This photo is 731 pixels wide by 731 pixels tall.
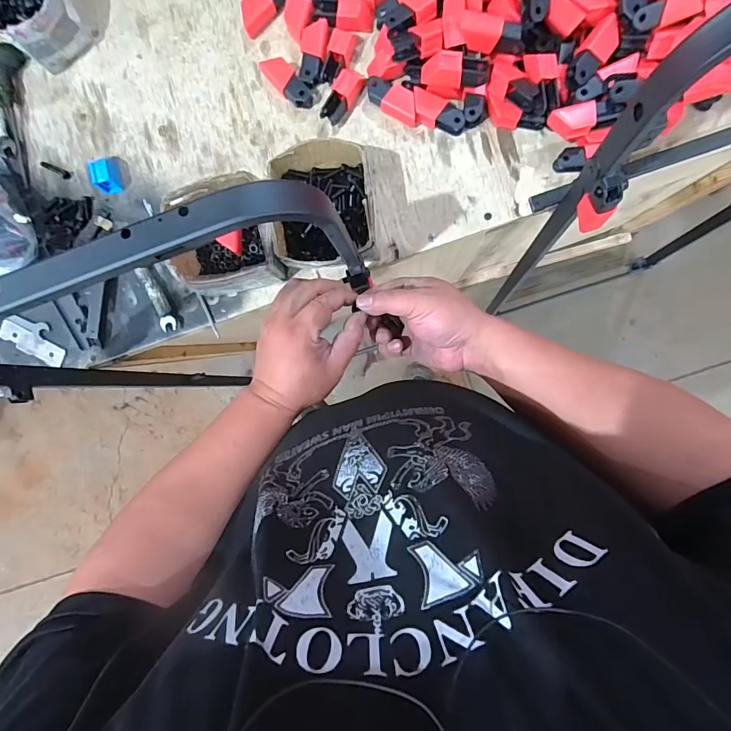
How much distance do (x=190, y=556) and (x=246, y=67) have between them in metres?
0.693

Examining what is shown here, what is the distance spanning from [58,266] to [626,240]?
4.629 feet

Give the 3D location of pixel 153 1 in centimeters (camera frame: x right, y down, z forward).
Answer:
(-33.4, -57.4, 66.7)

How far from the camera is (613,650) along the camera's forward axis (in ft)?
0.543

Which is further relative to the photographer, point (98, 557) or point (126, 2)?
point (126, 2)

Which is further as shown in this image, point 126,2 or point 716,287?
point 716,287

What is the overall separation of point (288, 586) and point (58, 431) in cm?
169.7

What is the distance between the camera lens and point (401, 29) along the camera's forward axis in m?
0.591

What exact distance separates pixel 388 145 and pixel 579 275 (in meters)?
0.980

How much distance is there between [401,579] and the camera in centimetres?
23.4

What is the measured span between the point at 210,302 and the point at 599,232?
1.293m

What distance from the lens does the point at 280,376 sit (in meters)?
0.396

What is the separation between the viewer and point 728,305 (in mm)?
1569

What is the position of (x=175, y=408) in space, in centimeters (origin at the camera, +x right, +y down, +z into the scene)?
(-69.2, 15.6, 154.2)

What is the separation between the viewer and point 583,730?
14.9 centimetres

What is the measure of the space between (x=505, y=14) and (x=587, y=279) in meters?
0.972

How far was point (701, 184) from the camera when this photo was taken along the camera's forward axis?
0.948 metres

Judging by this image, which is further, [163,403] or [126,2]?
[163,403]

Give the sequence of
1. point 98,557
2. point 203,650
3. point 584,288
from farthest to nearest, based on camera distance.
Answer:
point 584,288
point 98,557
point 203,650

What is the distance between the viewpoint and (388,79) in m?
0.614

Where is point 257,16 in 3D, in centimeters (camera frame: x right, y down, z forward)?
(-16.2, -52.2, 63.3)

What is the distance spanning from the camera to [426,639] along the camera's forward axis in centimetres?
20.5

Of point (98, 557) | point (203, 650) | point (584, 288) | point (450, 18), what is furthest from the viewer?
point (584, 288)
